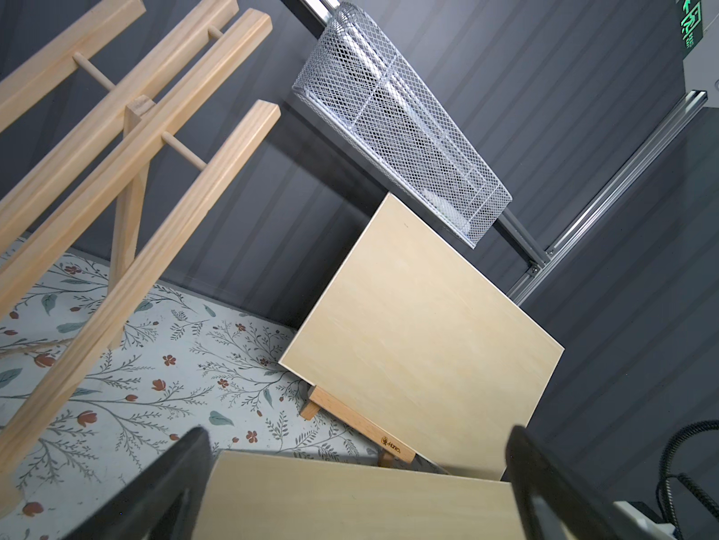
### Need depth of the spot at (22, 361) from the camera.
The estimated depth of the spot at (22, 361) from the camera is 28.7 centimeters.

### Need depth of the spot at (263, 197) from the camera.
The estimated depth of the spot at (263, 197) from the camera is 51.5 centimeters.

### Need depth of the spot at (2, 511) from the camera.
The estimated depth of the spot at (2, 511) from the camera is 15.9 centimeters.

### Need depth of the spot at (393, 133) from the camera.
The estimated depth of the spot at (393, 133) from the camera is 40.8 centimeters.

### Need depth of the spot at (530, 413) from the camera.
The estimated depth of the spot at (530, 413) from the camera is 56.3 centimeters.

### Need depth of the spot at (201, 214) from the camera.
The estimated depth of the spot at (201, 214) from the camera is 20.5 centimeters.

